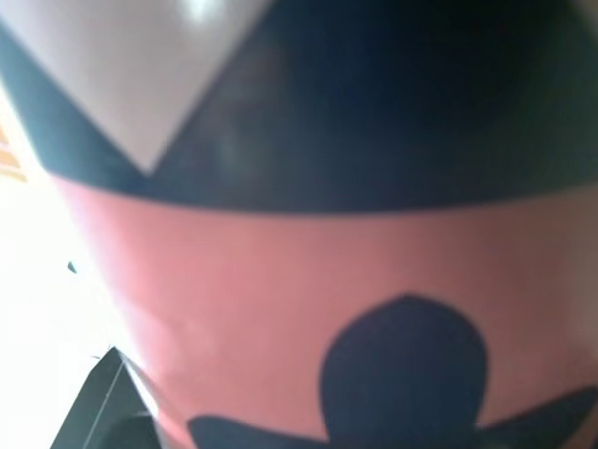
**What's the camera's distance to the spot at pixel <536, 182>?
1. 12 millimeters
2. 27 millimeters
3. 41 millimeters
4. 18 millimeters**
3. 41 millimeters

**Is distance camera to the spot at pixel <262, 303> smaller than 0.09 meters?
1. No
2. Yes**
2. Yes

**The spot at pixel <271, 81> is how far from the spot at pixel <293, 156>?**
6 millimeters

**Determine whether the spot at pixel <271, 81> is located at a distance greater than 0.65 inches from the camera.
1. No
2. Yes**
2. Yes

